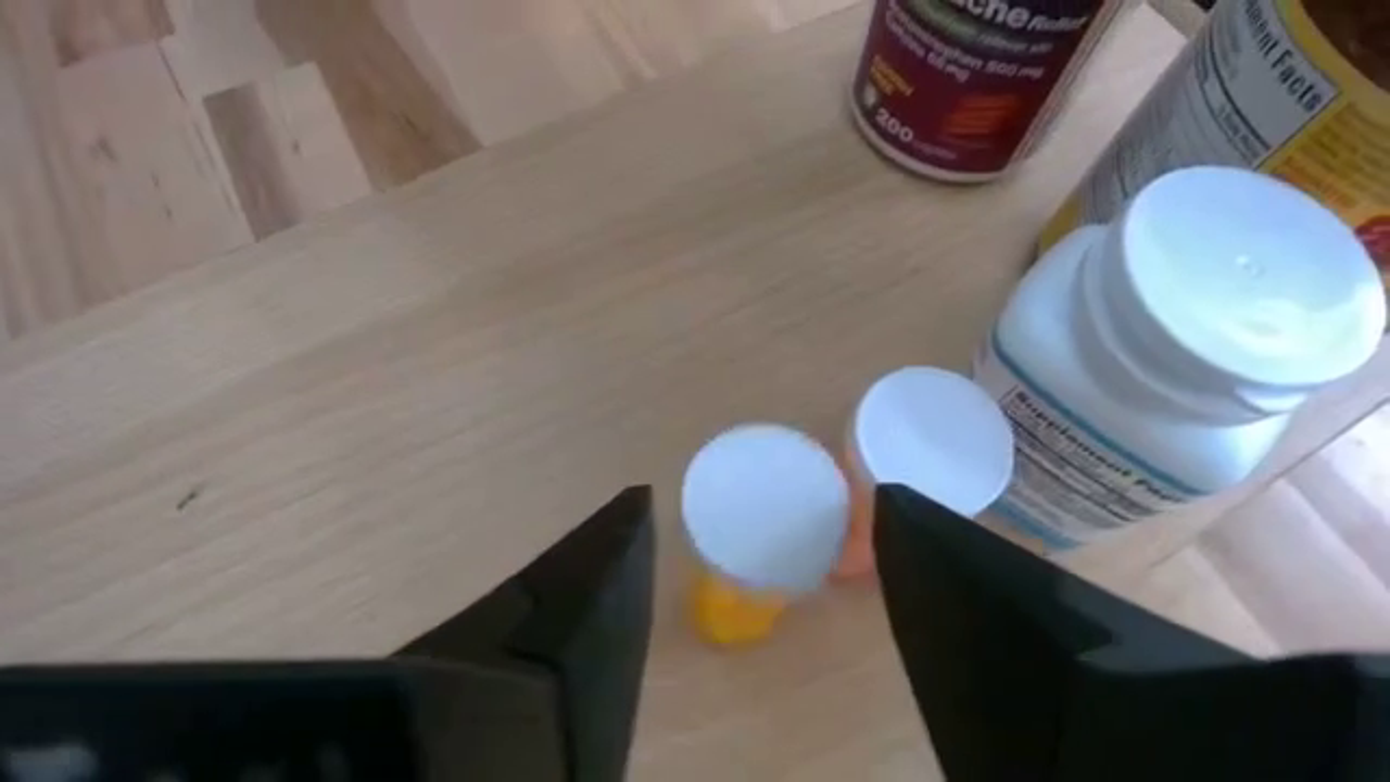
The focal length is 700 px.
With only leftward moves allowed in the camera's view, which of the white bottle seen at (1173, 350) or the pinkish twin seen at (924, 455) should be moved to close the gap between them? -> the white bottle
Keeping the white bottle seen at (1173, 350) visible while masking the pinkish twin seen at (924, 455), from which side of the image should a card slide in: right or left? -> left
